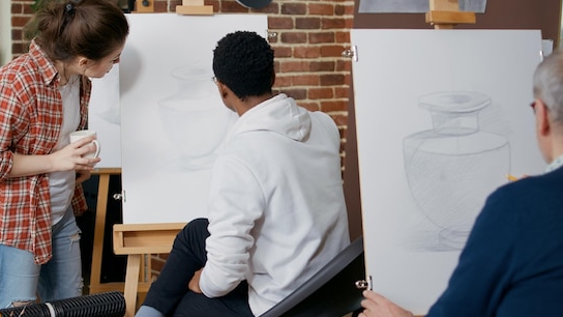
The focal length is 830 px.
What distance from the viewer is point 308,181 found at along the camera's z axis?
217 centimetres

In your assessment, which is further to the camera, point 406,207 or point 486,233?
point 406,207

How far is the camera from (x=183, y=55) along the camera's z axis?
287 cm

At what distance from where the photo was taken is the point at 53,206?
249 cm

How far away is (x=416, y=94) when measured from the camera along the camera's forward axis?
86.2 inches

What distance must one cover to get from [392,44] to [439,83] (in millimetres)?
164

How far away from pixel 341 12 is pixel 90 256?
192cm

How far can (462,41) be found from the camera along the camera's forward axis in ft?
7.52

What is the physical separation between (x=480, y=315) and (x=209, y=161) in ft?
5.07

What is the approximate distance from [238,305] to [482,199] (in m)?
0.72

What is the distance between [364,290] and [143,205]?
0.96m

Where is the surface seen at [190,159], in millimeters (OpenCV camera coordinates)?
(-312, 2, 2839)

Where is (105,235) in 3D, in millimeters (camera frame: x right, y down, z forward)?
(-969, 423, 4514)

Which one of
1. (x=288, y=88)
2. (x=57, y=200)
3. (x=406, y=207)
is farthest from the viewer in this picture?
(x=288, y=88)

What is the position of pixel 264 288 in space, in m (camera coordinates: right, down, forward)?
(-0.05, 0.35, 2.20)

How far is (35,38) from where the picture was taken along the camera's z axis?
97.1 inches

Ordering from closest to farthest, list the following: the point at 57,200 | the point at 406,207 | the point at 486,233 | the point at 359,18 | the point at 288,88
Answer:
the point at 486,233
the point at 406,207
the point at 57,200
the point at 359,18
the point at 288,88

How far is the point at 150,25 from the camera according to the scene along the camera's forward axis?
285 centimetres

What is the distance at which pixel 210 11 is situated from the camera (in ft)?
9.47

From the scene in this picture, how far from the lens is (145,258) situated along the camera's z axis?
3.87 m

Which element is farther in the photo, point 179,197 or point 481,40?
point 179,197

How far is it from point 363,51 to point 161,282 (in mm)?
883

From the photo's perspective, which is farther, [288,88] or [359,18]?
[288,88]
